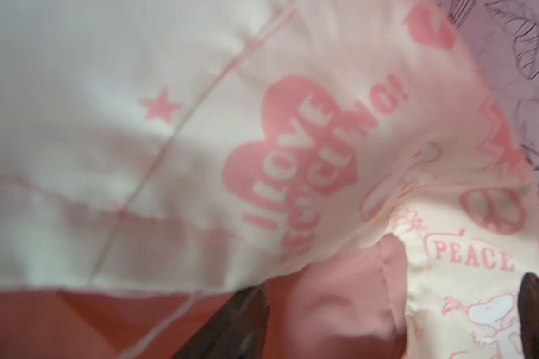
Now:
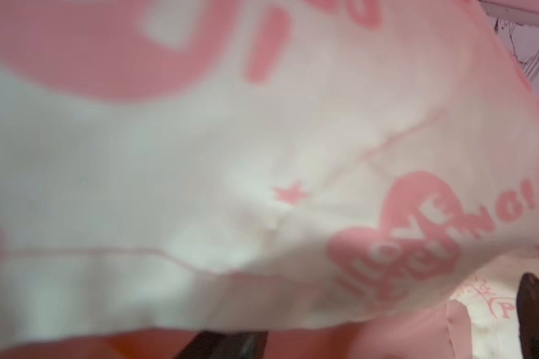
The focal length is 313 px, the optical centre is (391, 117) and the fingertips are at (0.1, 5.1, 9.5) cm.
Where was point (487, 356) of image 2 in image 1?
[420, 293]
